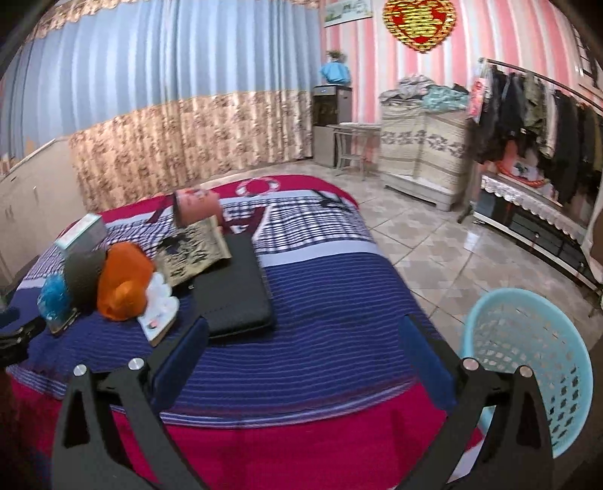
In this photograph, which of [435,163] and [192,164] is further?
[192,164]

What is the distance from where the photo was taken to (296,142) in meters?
2.705

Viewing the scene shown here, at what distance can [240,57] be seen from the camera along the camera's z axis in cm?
180.5

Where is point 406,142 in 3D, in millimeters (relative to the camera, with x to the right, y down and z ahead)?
(849, -852, 1619)

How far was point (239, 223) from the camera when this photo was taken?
14.38 inches

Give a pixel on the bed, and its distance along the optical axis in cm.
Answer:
[301,358], 17.4 cm

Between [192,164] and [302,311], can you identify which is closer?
[302,311]

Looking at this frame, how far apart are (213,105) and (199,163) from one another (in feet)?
2.124

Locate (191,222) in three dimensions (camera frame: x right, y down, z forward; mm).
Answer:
(-155, -35, 299)

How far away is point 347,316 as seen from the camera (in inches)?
8.19

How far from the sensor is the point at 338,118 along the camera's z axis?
7.662 ft

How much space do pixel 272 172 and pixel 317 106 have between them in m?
1.013

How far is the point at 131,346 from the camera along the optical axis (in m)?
0.169

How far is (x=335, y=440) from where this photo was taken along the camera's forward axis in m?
0.113

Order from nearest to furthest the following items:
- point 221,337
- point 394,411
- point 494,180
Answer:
point 394,411 → point 221,337 → point 494,180

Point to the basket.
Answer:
(528, 362)

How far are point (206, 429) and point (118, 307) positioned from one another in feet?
0.524

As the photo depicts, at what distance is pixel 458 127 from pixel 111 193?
3.058 metres

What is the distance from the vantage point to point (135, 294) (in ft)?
0.643
